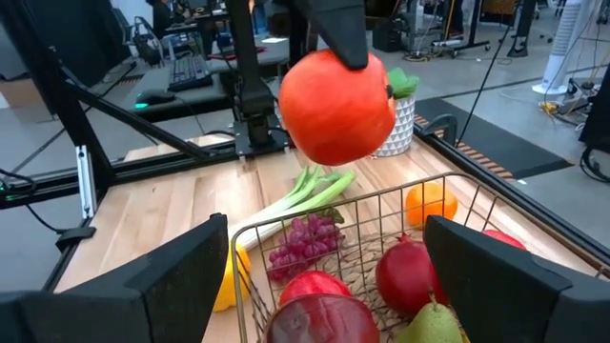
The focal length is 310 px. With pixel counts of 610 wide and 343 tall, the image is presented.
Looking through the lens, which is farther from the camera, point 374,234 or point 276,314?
point 374,234

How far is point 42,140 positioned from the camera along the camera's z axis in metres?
3.31

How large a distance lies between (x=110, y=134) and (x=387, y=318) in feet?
10.66

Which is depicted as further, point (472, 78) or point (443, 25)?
point (443, 25)

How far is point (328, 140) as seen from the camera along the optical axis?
7.31 inches

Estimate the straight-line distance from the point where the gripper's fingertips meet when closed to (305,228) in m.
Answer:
0.32

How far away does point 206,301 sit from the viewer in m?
0.09

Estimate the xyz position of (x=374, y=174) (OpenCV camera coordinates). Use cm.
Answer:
(14.3, 0.2, 61.8)

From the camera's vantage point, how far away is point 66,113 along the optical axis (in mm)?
593

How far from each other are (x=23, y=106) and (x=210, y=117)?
4857 mm

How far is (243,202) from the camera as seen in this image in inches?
23.07

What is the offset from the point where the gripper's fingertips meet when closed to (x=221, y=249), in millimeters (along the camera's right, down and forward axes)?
(-36, 5, -13)

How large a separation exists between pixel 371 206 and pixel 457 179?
0.18 m

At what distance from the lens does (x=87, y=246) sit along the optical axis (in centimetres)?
52.6

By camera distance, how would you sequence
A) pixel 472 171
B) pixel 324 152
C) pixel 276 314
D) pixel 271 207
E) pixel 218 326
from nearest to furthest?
1. pixel 324 152
2. pixel 276 314
3. pixel 218 326
4. pixel 271 207
5. pixel 472 171

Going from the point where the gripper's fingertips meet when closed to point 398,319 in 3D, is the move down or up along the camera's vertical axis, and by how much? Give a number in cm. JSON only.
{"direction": "down", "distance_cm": 14.7}

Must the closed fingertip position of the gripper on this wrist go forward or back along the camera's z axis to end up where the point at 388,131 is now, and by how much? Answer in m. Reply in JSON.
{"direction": "forward", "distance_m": 0.084}

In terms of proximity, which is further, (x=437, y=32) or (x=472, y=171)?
(x=437, y=32)

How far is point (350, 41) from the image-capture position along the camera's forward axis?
0.567 ft

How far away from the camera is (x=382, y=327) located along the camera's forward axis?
0.34 metres

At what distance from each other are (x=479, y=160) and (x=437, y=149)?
5.703 feet

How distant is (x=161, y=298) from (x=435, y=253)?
82 millimetres

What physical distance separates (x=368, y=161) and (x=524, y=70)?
4009 mm

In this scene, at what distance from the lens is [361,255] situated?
0.42 m

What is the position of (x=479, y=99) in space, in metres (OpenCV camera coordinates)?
(1.762, -0.740, 3.049)

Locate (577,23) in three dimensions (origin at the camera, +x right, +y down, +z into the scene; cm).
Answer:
(237.4, -130.4, 265.3)

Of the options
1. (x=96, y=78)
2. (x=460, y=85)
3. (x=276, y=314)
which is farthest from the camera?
(x=96, y=78)
